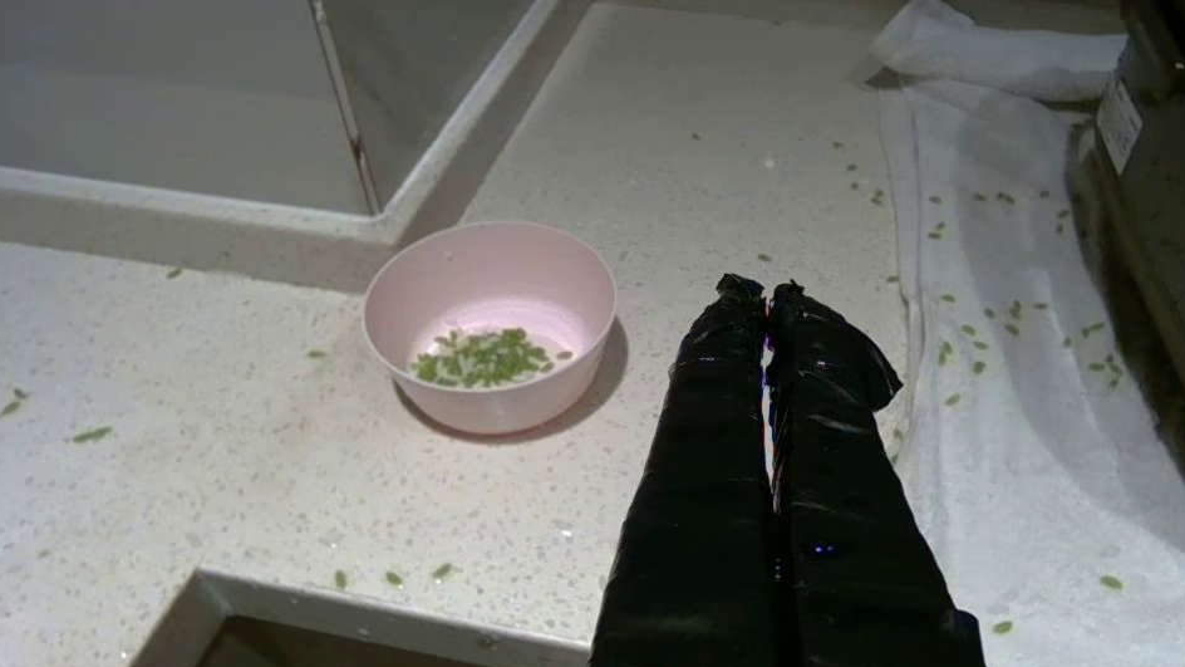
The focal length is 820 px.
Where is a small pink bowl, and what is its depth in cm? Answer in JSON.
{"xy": [491, 275], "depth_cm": 44.0}
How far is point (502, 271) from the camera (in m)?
0.44
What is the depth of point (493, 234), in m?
0.43
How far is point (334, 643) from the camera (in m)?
0.40
